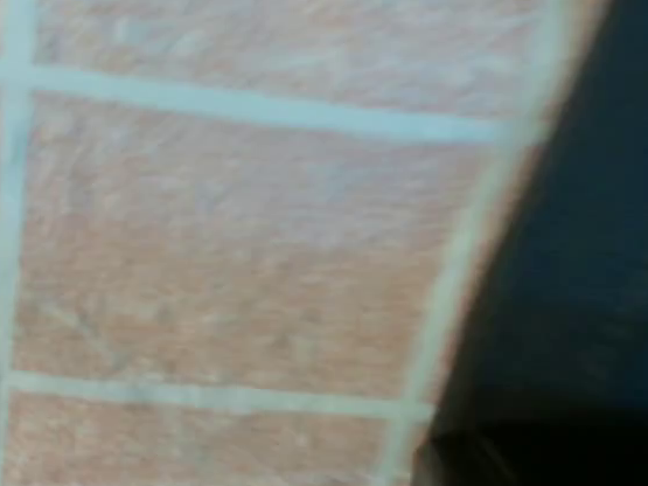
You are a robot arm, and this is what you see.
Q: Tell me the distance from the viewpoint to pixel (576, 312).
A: Around 12.0 cm.
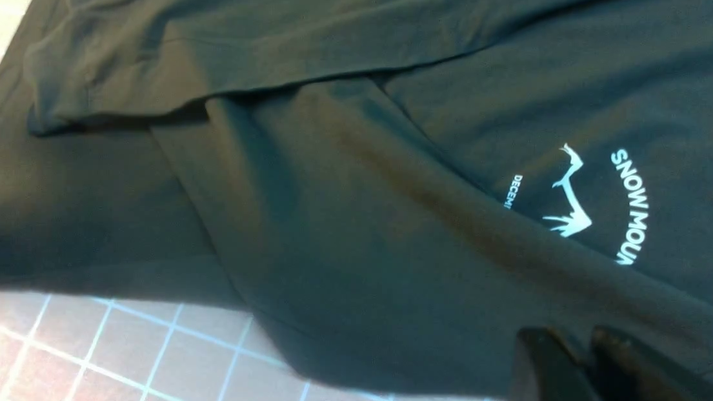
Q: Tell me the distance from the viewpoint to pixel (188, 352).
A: Around 35.3 cm.
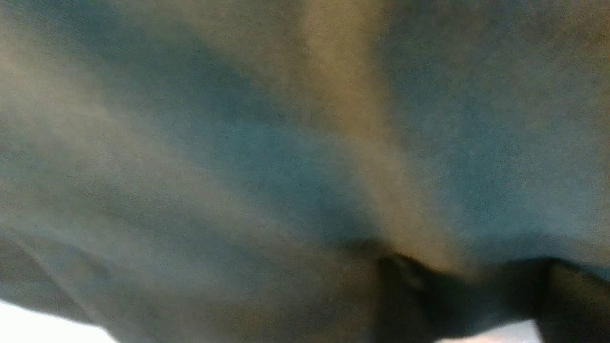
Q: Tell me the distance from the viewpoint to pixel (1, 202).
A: Around 12.5 cm.
